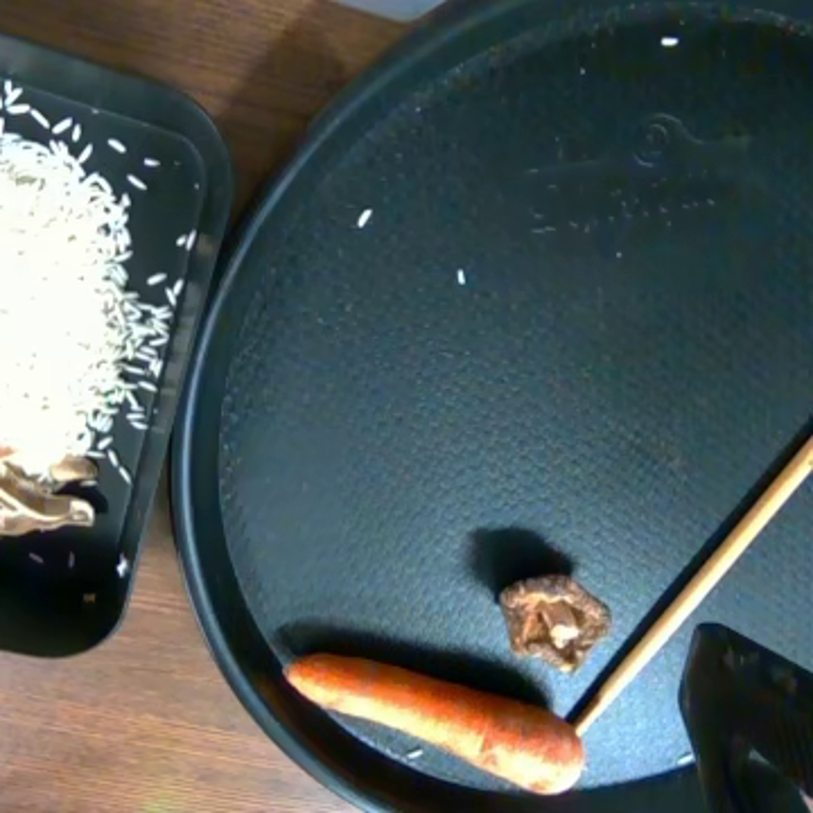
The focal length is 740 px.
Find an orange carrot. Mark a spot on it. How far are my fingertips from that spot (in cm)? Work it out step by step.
Where the fingertips would meet: at (333, 668), depth ≈ 9.5 cm
Orange carrot: at (497, 732), depth ≈ 29.4 cm
Forward = object depth − fingertip depth = 29.4 − 9.5 = 19.9 cm
Right of the fingertips ≈ 6.4 cm
Down from the fingertips ≈ 9.7 cm
Distance = √(forward² + right² + down²) = √(19.9² + 6.4² + 9.7²) = 23.0 cm
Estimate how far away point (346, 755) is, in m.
0.31
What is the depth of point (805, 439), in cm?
30.0
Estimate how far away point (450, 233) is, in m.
0.26
